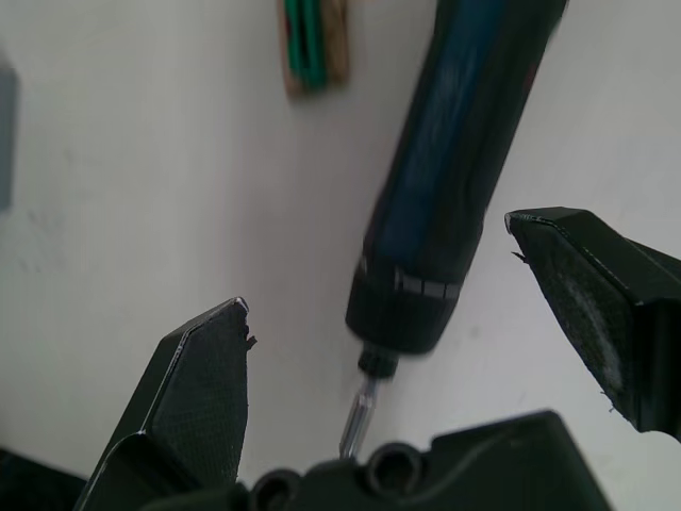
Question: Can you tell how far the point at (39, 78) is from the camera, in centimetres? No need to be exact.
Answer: Somewhere near 19 centimetres.

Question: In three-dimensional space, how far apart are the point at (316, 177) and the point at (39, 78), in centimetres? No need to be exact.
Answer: It comes to 14 centimetres.

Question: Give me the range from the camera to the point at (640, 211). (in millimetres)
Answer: The depth is 147 millimetres.

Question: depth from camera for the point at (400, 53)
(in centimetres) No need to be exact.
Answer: 16 centimetres or so.

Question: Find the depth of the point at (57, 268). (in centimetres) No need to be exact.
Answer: Roughly 20 centimetres.

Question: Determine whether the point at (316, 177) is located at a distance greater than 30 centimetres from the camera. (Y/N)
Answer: N

